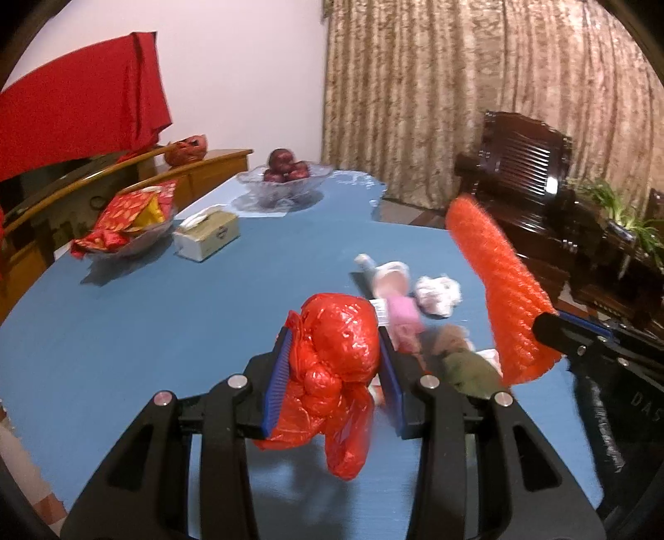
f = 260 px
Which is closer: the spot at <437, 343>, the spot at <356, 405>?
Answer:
The spot at <356, 405>.
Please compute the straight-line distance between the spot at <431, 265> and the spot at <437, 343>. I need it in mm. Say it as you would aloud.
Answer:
One hundred ninety-five millimetres.
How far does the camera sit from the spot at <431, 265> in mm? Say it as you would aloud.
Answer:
Four hundred thirty-two millimetres.
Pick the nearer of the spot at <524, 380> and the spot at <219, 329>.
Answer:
The spot at <524, 380>.
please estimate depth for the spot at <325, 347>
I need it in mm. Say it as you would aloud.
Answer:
One hundred six millimetres.
